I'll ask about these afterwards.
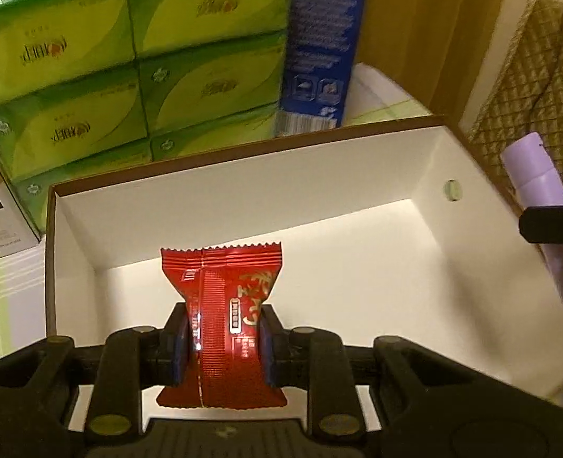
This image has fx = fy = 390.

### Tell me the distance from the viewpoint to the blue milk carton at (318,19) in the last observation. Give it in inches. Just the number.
13.0

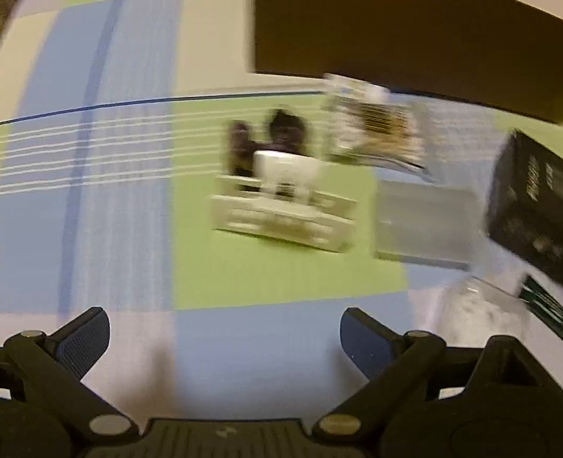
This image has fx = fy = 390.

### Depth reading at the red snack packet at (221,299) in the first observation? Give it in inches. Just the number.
5.3

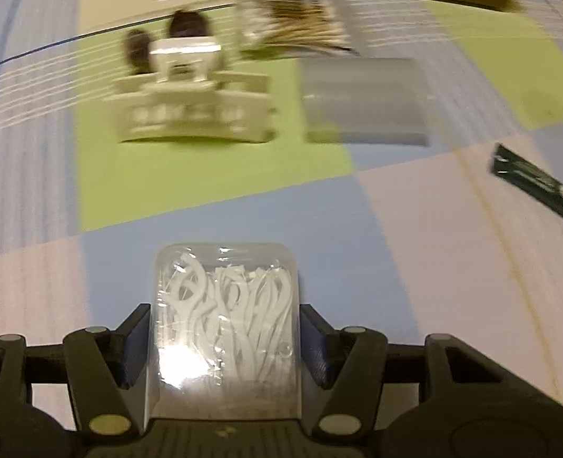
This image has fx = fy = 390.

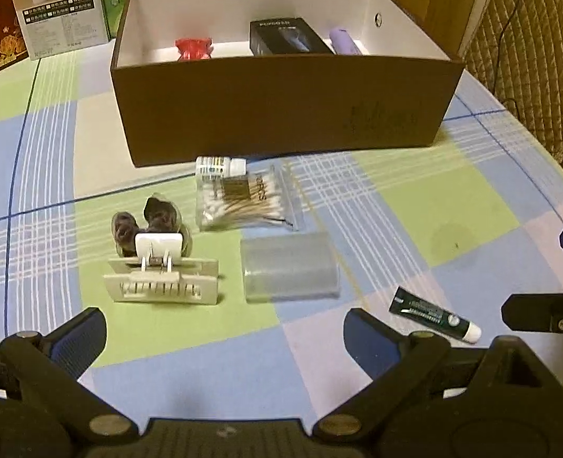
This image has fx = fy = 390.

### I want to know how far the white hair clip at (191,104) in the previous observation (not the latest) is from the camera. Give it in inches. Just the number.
7.4

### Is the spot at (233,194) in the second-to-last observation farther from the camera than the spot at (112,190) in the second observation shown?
No

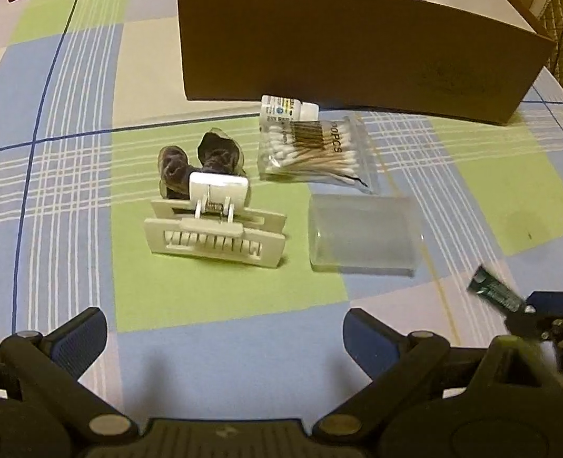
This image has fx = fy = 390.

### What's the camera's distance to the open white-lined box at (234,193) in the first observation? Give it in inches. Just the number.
12.4

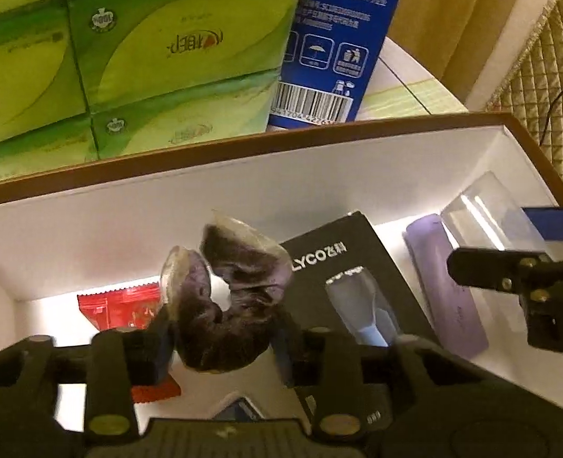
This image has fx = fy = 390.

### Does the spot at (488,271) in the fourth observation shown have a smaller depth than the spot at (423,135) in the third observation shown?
No

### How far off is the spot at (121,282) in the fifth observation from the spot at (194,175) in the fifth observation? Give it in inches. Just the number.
3.4

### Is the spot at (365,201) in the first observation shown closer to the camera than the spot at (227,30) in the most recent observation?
No

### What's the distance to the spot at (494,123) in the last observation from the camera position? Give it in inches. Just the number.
9.1

